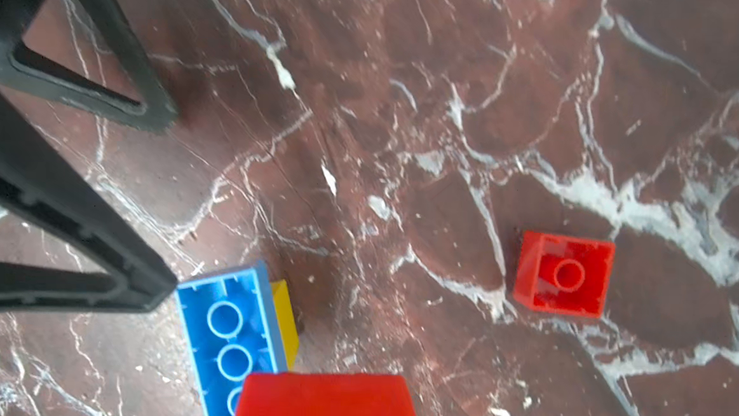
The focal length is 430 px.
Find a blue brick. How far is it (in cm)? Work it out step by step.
Location: (226, 339)
Endpoints: (195, 369), (285, 347)
Size in the image = √((285 − 195)² + (369 − 347)²) = 93 px
Physical size ≈ 3.5 cm
Depth = focal length × physical size / size in the image = 430 × 3.5 / 93 = 16.2 cm
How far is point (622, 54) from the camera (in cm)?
19.8
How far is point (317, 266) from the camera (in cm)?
21.8
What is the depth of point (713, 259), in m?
0.21
